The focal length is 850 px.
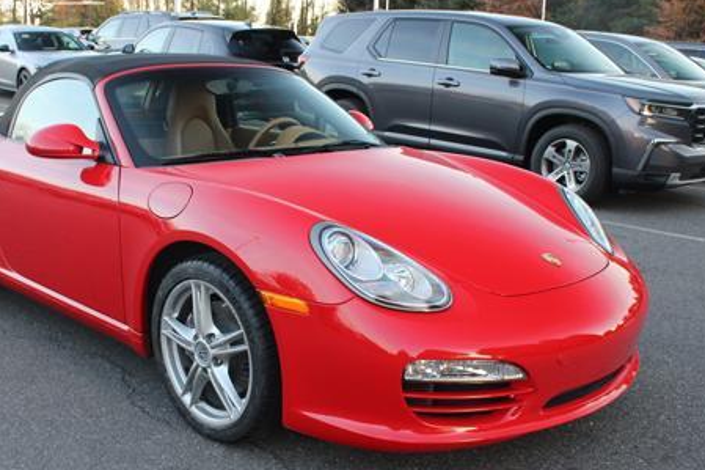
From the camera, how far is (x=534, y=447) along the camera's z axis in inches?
128

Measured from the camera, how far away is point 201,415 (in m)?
3.27

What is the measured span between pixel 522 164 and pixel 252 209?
20.9 ft

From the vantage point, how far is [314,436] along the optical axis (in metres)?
2.92

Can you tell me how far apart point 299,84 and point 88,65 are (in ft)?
3.60

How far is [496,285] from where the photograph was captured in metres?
3.00

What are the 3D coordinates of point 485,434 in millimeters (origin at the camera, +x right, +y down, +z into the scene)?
(431, 646, 2786)

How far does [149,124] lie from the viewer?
385cm

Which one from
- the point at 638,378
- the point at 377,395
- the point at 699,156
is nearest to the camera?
the point at 377,395

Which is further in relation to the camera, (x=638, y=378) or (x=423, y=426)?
(x=638, y=378)

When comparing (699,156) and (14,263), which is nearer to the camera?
(14,263)

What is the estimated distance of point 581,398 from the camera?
9.96 ft

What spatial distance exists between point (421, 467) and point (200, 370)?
91 cm

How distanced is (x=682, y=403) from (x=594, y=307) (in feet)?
3.14

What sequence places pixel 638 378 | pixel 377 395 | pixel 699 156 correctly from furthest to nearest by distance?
pixel 699 156
pixel 638 378
pixel 377 395

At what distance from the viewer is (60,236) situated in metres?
3.85

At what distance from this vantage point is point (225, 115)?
4099 mm

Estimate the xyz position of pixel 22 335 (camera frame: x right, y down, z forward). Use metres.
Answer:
(-1.70, 0.52, 4.30)

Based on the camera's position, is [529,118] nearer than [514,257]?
No

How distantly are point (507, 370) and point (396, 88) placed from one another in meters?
7.17

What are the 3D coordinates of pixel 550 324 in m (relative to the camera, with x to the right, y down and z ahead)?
(0.66, 0.30, 2.91)

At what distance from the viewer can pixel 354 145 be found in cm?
429

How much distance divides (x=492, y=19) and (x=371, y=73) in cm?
147
